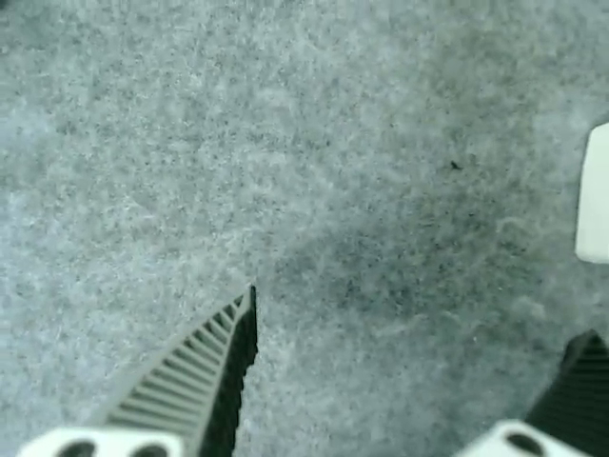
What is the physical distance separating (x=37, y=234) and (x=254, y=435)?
10.7 cm

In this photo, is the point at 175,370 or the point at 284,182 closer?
the point at 175,370

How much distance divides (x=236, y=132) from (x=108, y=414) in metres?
0.10

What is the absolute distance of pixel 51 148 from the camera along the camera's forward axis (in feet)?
0.51

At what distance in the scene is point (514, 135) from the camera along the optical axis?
159mm

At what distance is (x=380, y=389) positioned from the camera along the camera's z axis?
0.16 m

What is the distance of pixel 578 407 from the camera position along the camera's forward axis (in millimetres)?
82

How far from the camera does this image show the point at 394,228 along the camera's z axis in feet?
0.52

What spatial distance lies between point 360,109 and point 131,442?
4.99 inches

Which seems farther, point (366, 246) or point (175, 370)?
point (366, 246)

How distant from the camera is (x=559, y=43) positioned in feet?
0.52

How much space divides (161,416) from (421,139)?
12.4 cm

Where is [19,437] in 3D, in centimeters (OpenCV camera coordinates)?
(-10.3, 7.6, 15.6)

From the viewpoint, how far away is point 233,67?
0.16 metres

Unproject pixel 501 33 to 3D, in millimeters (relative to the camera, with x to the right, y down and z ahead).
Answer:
(73, -71, 158)

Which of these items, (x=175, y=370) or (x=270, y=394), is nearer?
(x=175, y=370)

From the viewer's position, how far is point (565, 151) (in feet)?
0.52

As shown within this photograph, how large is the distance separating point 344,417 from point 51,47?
171 mm

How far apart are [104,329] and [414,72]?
0.15m

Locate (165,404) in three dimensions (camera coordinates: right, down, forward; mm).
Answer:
(-27, 34, 84)

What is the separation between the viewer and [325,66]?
0.16 m
